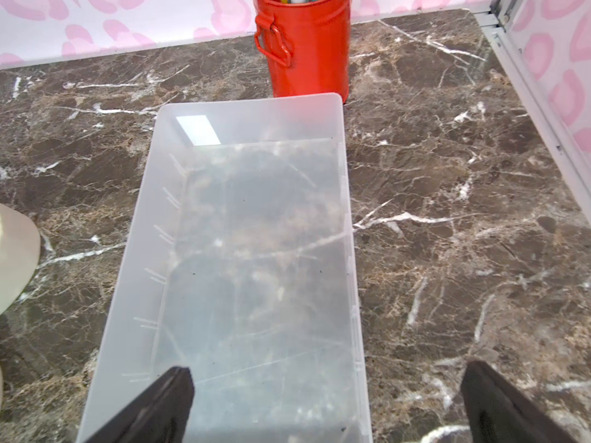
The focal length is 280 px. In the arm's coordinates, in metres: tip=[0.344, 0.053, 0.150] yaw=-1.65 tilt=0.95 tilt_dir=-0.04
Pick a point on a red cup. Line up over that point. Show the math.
Red cup: at (304, 33)
Spot straight below the gripper: (331, 383)
Error right in the image ≈ -0.020 m
Error up in the image ≈ 0.248 m
Image right, in the arm's axes = (cos(yaw), sin(yaw)) = (cos(-1.65), sin(-1.65)) = (-0.079, -0.997)
Image up, in the arm's axes = (-sin(yaw), cos(yaw)) = (0.997, -0.079)
Move = error right × image right + error up × image up = -0.020 × (-0.079, -0.997) + 0.248 × (0.997, -0.079) = (0.249, 0.000) m
Target = tip + move = (0.344, 0.053) + (0.249, 0.000) = (0.593, 0.053) m
Distance to move = √(0.249² + 0.000²) = 0.249 m
Lined up already (within 0.02 m)? 0.249 ≥ 0.02, so no
